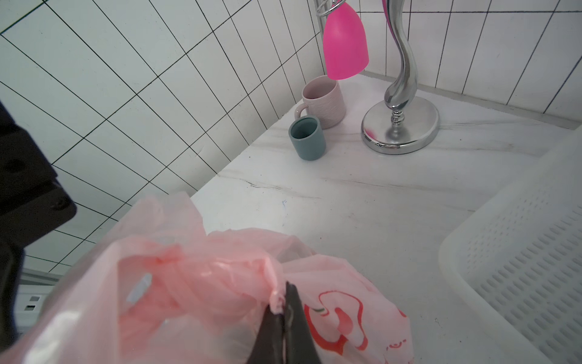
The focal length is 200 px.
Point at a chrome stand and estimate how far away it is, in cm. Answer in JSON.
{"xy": [401, 122], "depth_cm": 42.4}
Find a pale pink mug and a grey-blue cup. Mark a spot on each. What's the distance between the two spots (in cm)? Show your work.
Pale pink mug: at (324, 104), depth ≈ 48.2 cm
Grey-blue cup: at (310, 126), depth ≈ 48.5 cm
Offset in the image plane ≈ 6.0 cm
Depth offset = 48.5 − 48.2 = 0.3 cm
Distance = √(offset in the image plane² + depth offset²) = √(6.0² + 0.3²) = 6.0 cm
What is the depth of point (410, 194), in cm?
36.5
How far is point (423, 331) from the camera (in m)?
0.265
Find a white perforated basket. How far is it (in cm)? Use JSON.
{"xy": [510, 258], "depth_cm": 26.3}
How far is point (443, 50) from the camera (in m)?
0.425
